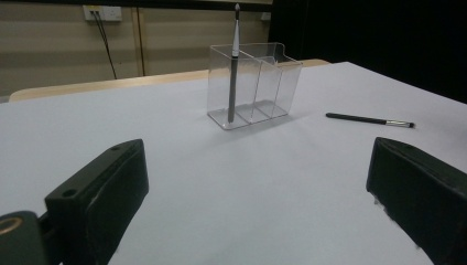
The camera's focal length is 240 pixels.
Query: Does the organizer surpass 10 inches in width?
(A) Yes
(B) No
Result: (B)
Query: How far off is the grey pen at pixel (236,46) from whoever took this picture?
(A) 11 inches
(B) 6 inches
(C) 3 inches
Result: (A)
